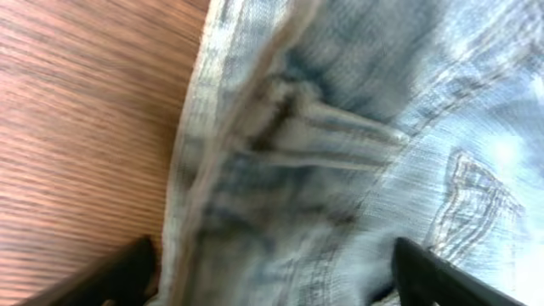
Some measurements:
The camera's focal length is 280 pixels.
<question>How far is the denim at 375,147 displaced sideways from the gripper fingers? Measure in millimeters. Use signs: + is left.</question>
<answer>-44</answer>
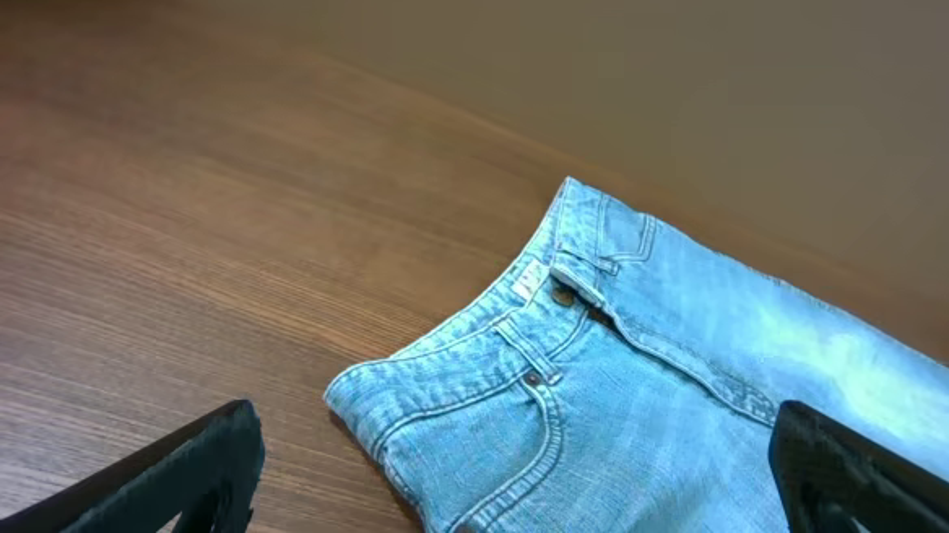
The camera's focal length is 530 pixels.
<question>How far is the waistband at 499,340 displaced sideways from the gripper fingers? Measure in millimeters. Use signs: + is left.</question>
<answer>12</answer>
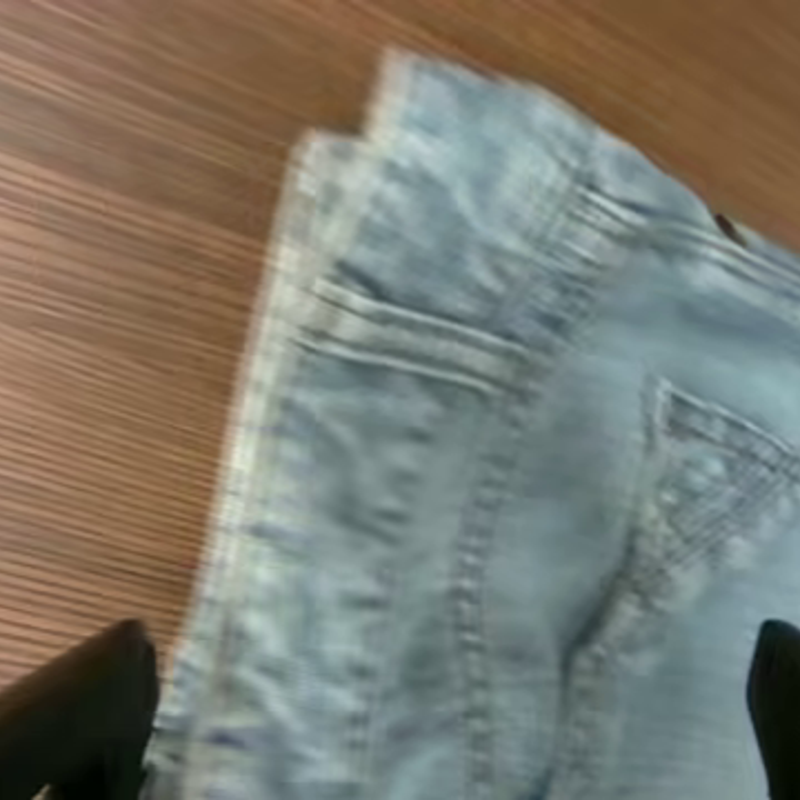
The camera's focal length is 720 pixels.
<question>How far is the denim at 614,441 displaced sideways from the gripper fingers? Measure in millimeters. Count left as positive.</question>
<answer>-48</answer>
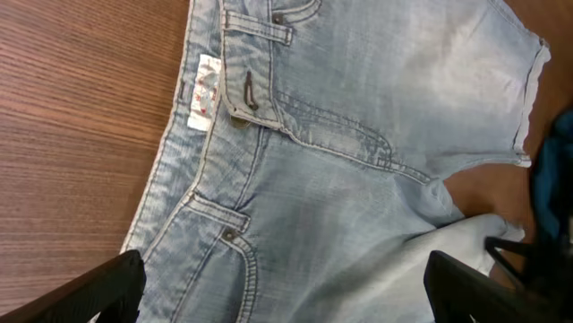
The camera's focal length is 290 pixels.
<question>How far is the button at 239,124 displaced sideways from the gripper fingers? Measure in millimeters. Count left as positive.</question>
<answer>34</answer>
